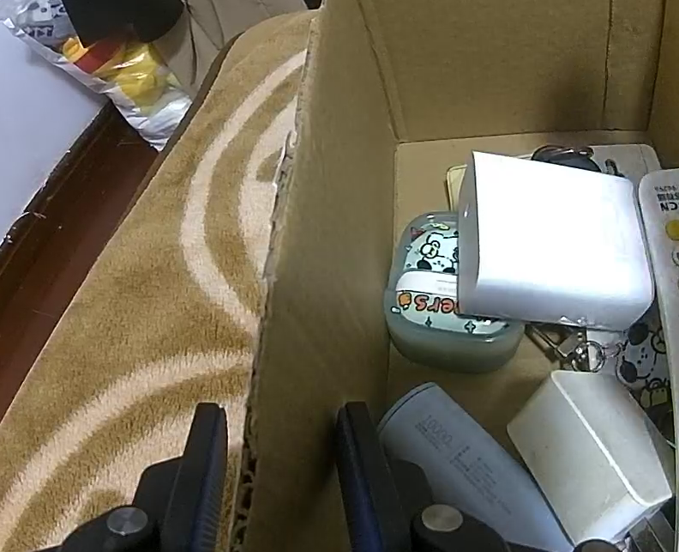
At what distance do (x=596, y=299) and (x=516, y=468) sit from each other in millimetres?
54

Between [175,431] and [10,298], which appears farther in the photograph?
[10,298]

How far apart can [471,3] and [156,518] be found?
0.210m

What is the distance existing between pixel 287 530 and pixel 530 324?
0.408 ft

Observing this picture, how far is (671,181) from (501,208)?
62 mm

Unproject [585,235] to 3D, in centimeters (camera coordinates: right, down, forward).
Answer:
(7.5, -1.2, 14.8)

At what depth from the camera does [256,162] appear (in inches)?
12.12

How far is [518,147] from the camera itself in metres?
0.241

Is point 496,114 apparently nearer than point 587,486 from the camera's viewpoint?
No

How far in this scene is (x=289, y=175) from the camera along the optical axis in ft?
0.359

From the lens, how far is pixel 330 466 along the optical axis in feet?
0.376

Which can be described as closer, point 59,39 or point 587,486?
point 587,486

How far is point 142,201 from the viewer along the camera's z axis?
324mm

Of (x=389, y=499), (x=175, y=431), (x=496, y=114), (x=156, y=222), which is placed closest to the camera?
(x=389, y=499)

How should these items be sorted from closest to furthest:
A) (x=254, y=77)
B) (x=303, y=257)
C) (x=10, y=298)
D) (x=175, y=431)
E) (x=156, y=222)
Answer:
(x=303, y=257)
(x=175, y=431)
(x=156, y=222)
(x=254, y=77)
(x=10, y=298)

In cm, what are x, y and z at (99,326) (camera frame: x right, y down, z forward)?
(-12.7, 2.7, 25.9)

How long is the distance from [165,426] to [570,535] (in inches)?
6.53

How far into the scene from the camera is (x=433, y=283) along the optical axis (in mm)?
181

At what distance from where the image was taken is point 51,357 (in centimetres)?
25.2

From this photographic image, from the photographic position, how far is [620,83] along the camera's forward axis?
20.9 centimetres

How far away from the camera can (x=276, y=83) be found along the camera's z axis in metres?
0.360

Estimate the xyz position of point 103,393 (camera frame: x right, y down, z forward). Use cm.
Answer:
(-11.2, 5.6, 23.0)

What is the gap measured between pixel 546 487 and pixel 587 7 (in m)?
0.184
